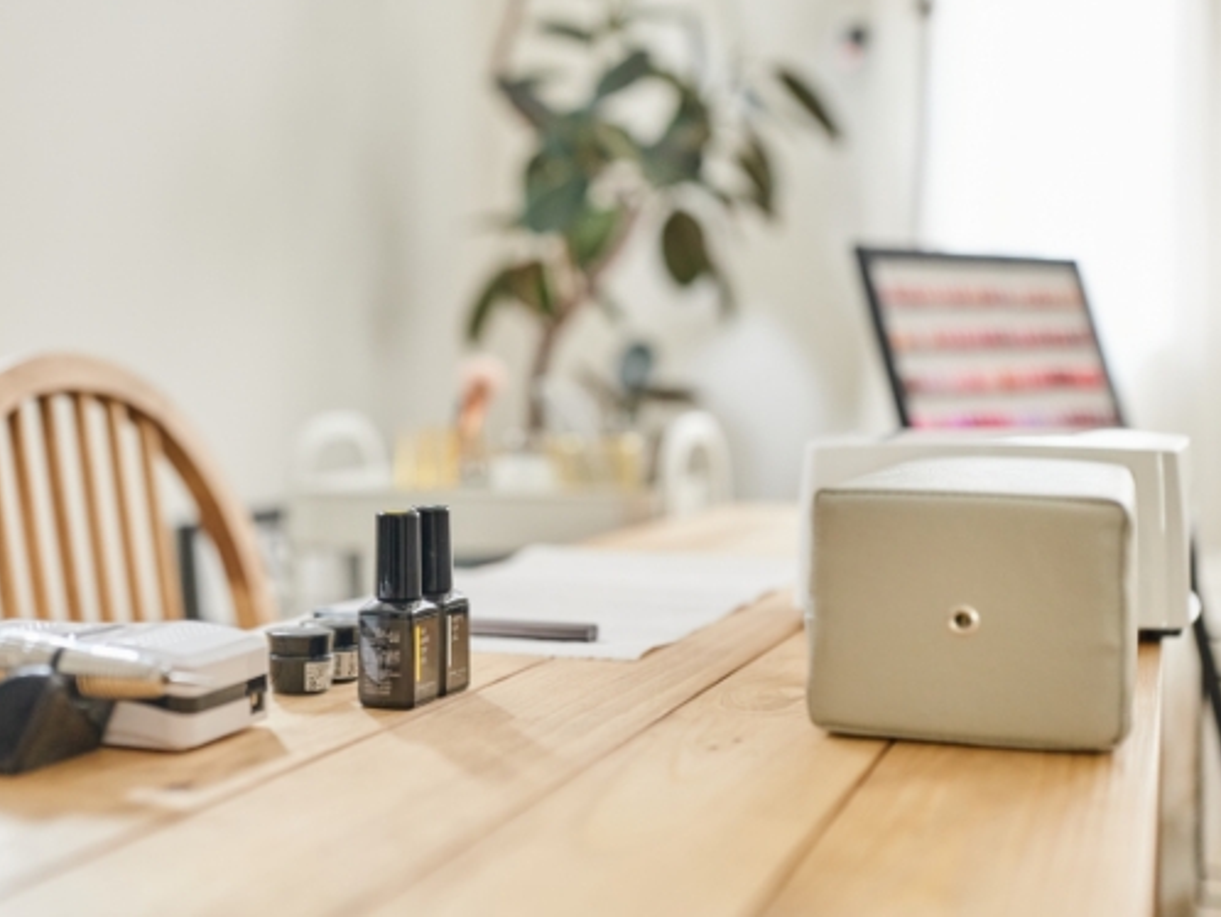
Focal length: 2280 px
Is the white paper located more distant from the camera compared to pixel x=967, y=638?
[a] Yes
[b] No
[a] Yes
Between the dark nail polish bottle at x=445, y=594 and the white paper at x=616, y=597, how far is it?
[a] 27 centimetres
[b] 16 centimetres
[a] 27 centimetres
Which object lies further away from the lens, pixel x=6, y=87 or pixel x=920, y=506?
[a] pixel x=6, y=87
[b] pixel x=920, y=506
[a] pixel x=6, y=87
